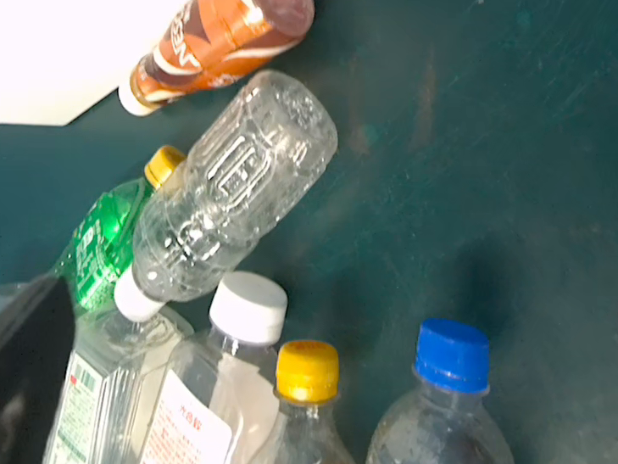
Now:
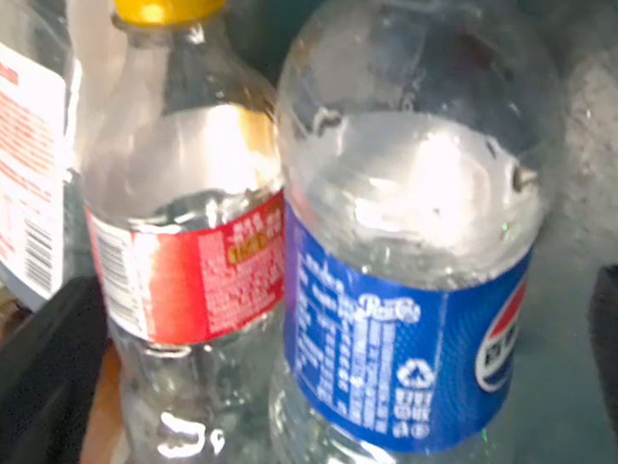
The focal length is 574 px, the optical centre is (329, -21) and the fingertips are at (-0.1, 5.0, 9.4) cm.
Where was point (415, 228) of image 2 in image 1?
out of view
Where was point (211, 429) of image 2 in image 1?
out of view
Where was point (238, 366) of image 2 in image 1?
out of view
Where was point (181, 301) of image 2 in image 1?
out of view
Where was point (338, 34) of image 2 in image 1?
[401, 423]
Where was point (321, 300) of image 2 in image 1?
out of view
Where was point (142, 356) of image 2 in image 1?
out of view
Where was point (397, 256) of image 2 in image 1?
out of view
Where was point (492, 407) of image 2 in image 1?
out of view
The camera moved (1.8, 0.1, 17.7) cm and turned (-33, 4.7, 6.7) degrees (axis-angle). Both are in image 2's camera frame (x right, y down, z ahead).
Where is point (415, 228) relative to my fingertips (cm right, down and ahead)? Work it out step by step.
In image 1: out of view, so can't triangulate
Estimated depth ~ 10.5 cm
Right of the camera ~ 1.6 cm
Down from the camera ~ 4.3 cm
From the fingertips = (right, down, depth) - fingertips = (1.6, 4.3, 10.5) - (-0.1, 5.0, 9.4) = (1.7, -0.7, 1.1) cm
Would the fingertips close on that exact spot? maybe
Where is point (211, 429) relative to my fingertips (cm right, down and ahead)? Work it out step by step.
In image 1: out of view, so can't triangulate
Estimated depth ~ 16.0 cm
Right of the camera ~ -3.3 cm
Down from the camera ~ 11.8 cm
From the fingertips = (right, down, depth) - fingertips = (-3.3, 11.8, 16.0) - (-0.1, 5.0, 9.4) = (-3.2, 6.8, 6.6) cm
Would the fingertips close on that exact spot? no
